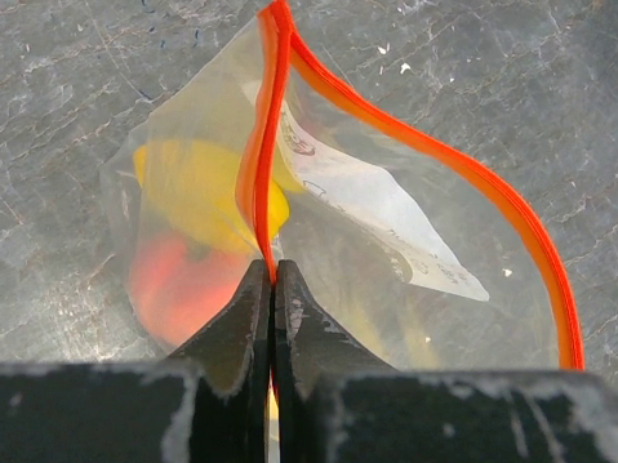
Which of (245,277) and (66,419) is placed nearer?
(66,419)

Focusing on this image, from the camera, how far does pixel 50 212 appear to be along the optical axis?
34.7 cm

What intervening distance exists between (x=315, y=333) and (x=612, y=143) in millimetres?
511

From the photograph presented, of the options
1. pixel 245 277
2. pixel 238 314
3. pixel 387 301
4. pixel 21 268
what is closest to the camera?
pixel 238 314

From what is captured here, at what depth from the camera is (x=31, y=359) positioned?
34.3 centimetres

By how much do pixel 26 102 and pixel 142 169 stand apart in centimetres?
9.4

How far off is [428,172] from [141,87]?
24.6cm

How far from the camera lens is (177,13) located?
0.375 meters

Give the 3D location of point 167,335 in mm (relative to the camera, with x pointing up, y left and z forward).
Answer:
(-76, 104, 367)

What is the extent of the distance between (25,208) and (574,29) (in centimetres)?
51.3

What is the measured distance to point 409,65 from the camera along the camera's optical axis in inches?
17.07

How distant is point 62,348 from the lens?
34.9 centimetres

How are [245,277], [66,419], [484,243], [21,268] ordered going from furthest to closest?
[484,243] → [21,268] → [245,277] → [66,419]

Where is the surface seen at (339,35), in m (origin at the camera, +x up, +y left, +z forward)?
(0.164, -0.026, 0.415)

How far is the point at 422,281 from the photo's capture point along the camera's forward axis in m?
0.432

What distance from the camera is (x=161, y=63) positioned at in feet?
1.218

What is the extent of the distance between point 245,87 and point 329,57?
7.9 centimetres

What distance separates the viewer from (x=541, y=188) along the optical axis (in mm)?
471

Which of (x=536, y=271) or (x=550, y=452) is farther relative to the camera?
(x=536, y=271)

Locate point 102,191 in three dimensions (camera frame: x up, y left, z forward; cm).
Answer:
(2.9, 15.0, 35.8)

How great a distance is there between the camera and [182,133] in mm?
371

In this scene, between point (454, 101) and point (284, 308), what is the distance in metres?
0.390
